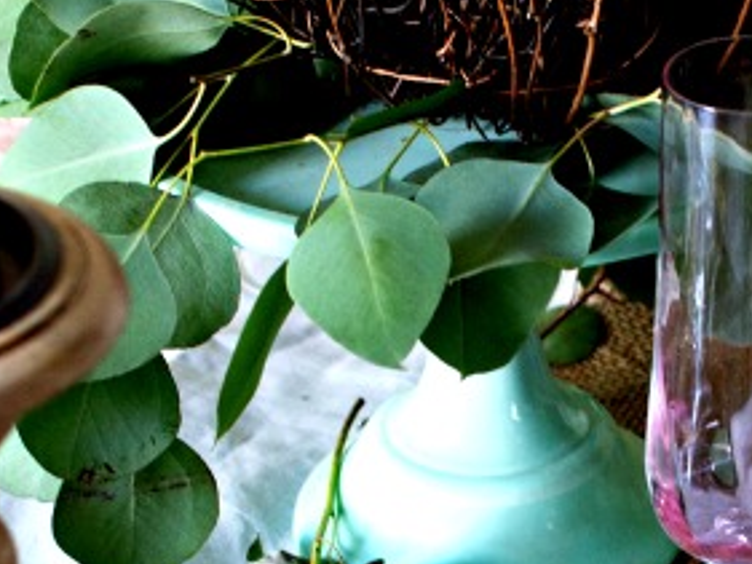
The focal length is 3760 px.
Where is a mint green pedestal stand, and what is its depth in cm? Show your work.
Position in the image: (493, 501)
Edges: (309, 479), (656, 519)
Apparent size = √((656 − 309)² + (519 − 479)²) = 349 px
Physical size ≈ 12.0 cm
Distance = focal length × physical size ÷ apparent size = 3760 × 12.0 ÷ 349 = 129.3 cm
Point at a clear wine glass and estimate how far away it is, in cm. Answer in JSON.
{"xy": [750, 418], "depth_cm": 112.6}
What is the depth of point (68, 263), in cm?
89.2
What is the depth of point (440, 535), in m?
1.276
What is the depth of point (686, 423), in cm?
112.9
